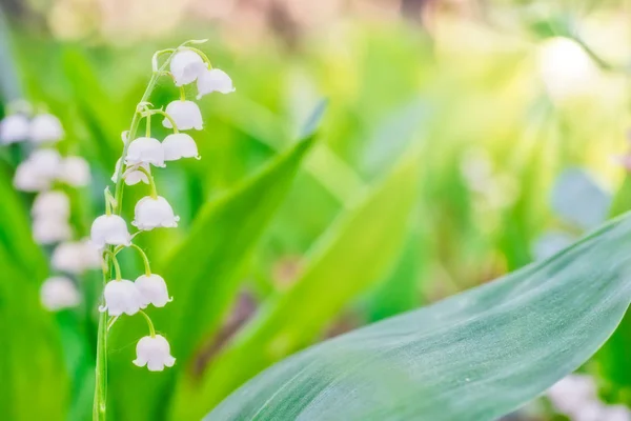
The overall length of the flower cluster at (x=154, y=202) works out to 0.052 meters.
